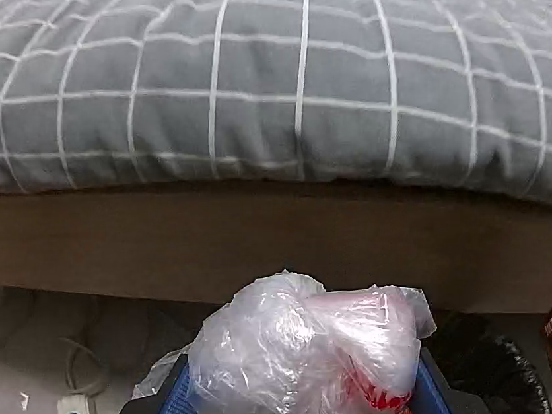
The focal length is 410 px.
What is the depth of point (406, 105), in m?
0.197
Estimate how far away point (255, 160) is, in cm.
21.4
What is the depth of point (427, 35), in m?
0.210
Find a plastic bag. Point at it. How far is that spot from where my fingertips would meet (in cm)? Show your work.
Where the fingertips would meet: pixel (300, 369), depth ≈ 13.1 cm
Plastic bag: pixel (303, 358), depth ≈ 10.1 cm
Ahead = object depth − fingertip depth = 10.1 − 13.1 = -3.0 cm
Right of the fingertips ≈ 0.1 cm
Down from the fingertips ≈ -1.1 cm
Distance = √(ahead² + right² + down²) = √((-3.0)² + 0.1² + (-1.1)²) = 3.2 cm
